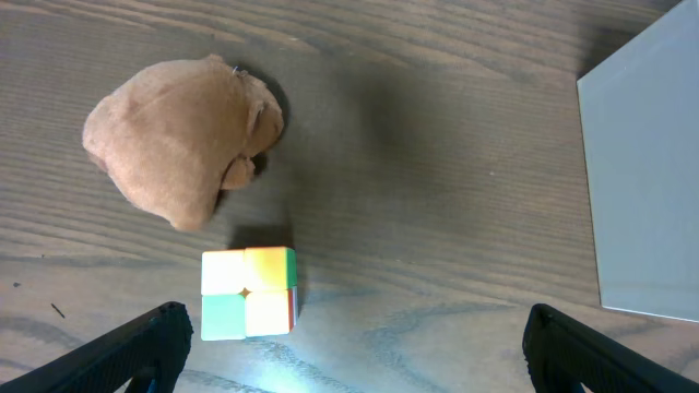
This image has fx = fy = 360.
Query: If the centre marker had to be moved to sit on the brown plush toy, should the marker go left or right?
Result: Left.
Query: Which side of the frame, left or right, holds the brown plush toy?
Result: Left.
